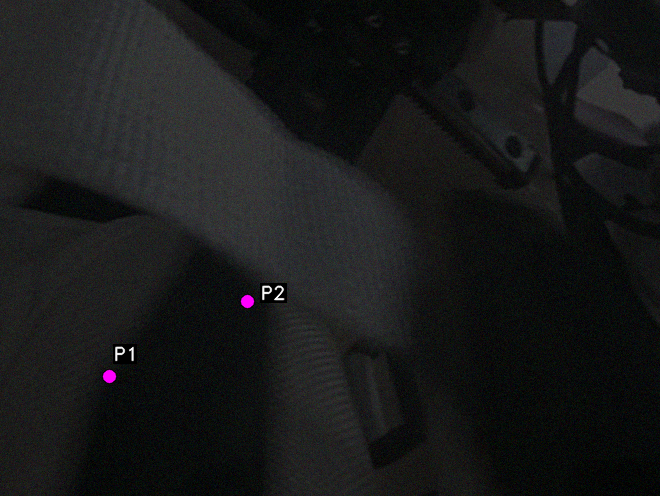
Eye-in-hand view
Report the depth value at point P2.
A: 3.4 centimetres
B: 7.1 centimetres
B
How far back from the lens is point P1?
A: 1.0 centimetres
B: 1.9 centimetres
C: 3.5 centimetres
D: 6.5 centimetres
D
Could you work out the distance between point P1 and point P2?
1.4 centimetres.
